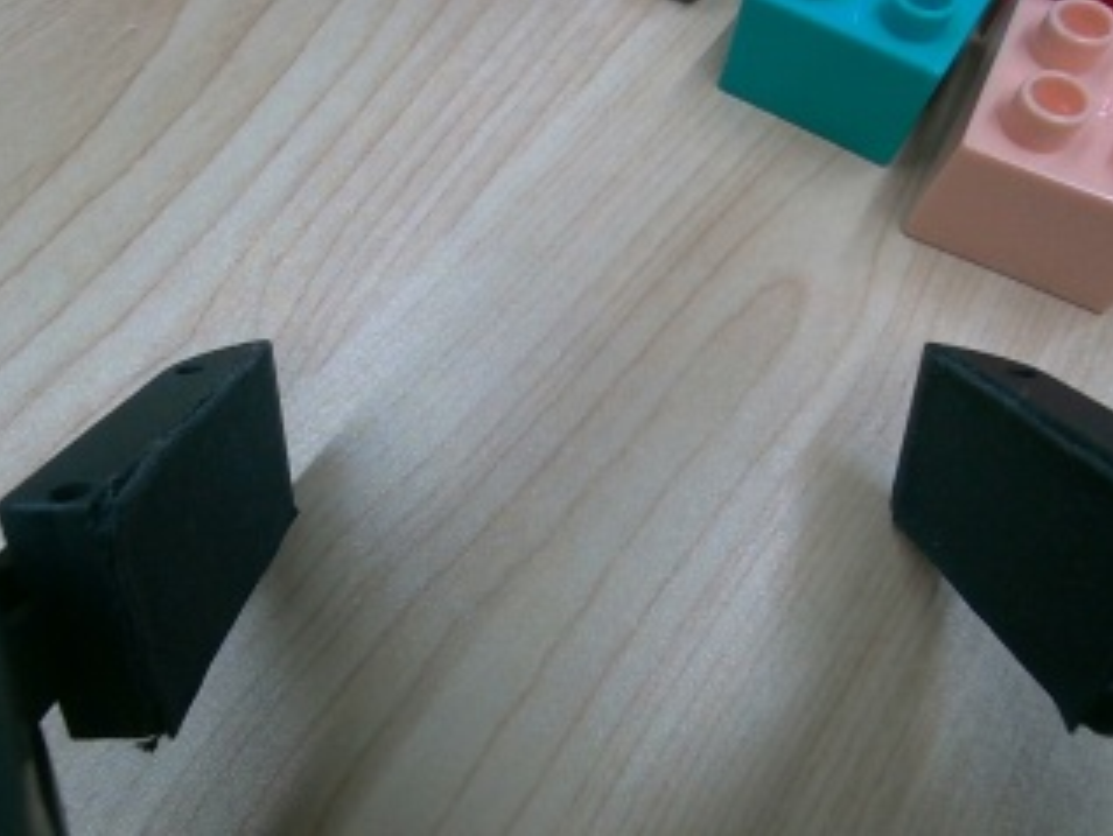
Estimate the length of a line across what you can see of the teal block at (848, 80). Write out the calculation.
True size ≈ 3.4 cm
Opposite edges: (719, 80), (939, 80)
Apparent size = 939 - 719 = 220 px
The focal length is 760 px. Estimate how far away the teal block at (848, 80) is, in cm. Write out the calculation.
Distance from the camera = focal length * true size / apparent size = 760 * 3.4 / 220 = 11.7 cm
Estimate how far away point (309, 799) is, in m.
0.09
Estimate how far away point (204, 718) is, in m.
0.09
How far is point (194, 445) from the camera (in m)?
0.07
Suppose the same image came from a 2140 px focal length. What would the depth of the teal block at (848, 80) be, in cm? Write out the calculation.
Distance from the camera = focal length * true size / apparent size = 2140 * 3.4 / 220 = 33.1 cm
